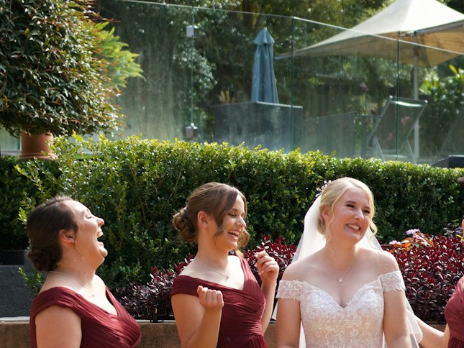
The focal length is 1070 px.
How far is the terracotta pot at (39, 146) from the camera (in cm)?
1054.7
